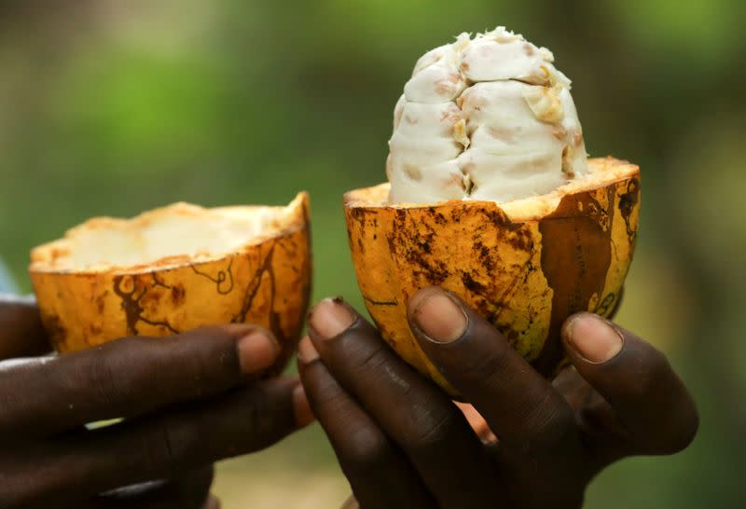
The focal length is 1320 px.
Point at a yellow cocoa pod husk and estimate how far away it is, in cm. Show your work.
Position in the image: (498, 258)
Endpoints: (355, 272), (632, 244)
Size in pixels = √((632 − 355)² + (272 − 244)²) = 278 px
Real size ≈ 7.4 cm
Depth = focal length × real size / size in pixels = 1320 × 7.4 / 278 = 35.1 cm
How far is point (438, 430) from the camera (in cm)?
36.8
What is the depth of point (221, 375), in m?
0.394
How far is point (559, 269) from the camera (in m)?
0.351
